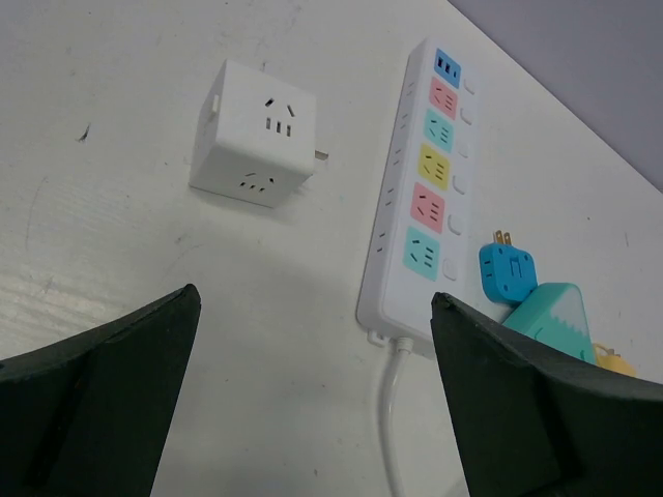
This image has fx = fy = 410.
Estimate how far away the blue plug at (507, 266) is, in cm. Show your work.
Physical size ≈ 6.0 cm
Edges: (505, 243), (511, 306)
Size in the image = √((511 − 505)² + (306 − 243)²) = 63 px
Depth = focal length × physical size ÷ size in the image = 410 × 6.0 ÷ 63 = 39.0 cm
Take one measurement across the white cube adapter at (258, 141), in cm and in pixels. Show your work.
Physical size ≈ 7.8 cm
Edges: (237, 198), (282, 81)
Size in the image = √((282 − 237)² + (198 − 81)²) = 125 px
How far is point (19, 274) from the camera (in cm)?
19.7
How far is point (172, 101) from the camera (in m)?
0.266
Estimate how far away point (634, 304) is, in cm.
53.5
